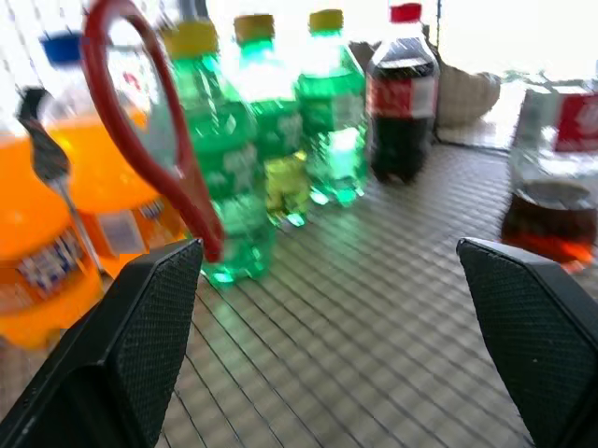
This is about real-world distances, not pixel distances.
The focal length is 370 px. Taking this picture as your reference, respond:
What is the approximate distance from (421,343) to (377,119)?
8.89 inches

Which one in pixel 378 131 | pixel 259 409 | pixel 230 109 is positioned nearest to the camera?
pixel 259 409

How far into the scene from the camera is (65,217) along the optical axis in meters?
0.212

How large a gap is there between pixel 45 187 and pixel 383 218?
0.797 feet

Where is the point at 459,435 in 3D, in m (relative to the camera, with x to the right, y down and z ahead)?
(0.065, 0.086, 0.147)

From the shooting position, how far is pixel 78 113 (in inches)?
7.94

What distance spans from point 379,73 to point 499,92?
0.294 m

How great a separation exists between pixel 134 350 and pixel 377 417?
5.17 inches

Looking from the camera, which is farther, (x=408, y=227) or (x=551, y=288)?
(x=408, y=227)

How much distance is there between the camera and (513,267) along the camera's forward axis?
76 millimetres

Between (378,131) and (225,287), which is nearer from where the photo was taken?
(225,287)

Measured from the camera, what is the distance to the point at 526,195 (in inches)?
8.85

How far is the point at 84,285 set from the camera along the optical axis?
22.7 centimetres

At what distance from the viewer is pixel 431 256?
0.259 metres

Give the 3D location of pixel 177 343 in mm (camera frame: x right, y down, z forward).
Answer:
(-27, 26, 81)

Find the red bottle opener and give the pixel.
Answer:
[141, 140]

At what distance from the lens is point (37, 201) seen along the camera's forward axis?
0.197m

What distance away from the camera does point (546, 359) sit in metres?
0.067
